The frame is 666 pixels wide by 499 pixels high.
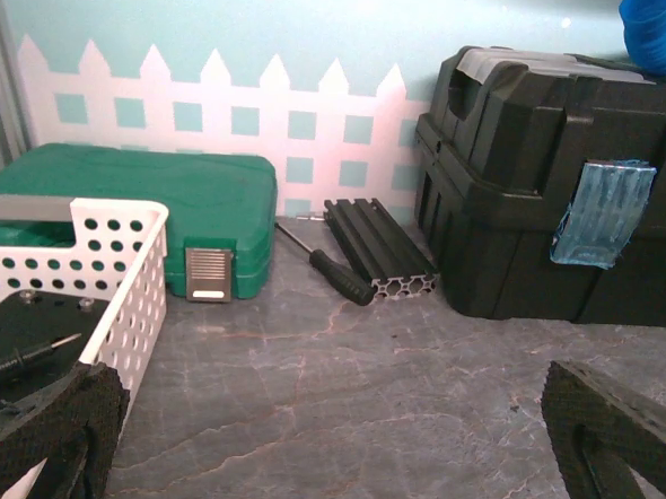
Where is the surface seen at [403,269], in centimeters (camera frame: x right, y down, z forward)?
(6.1, 1.7, 38.1)

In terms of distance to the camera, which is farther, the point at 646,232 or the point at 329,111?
the point at 329,111

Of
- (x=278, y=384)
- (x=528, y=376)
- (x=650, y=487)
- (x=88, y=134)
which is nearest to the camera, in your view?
(x=650, y=487)

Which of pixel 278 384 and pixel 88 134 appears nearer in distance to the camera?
pixel 278 384

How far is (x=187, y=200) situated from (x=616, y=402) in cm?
36.4

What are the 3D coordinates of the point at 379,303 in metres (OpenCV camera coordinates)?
(0.039, 0.045, 0.369)

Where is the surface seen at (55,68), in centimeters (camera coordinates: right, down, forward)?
(-27.6, -18.0, 43.5)

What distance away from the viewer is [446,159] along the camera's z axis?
1.182 ft

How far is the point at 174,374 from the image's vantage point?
283mm

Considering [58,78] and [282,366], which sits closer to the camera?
[282,366]

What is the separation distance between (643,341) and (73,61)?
1.889 ft

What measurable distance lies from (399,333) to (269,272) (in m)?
0.131

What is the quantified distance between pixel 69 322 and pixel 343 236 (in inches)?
9.41

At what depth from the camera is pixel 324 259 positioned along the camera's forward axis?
0.395 meters

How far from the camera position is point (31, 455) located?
0.069m

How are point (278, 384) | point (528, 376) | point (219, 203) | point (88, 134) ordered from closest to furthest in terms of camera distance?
1. point (278, 384)
2. point (528, 376)
3. point (219, 203)
4. point (88, 134)

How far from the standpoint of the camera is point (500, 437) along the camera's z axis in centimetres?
25.8

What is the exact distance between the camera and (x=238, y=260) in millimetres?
334

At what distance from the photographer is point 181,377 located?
0.282 m

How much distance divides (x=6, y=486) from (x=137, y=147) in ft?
1.526

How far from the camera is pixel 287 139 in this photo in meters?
0.476

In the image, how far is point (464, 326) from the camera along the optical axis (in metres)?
0.349

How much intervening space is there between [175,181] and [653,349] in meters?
0.435
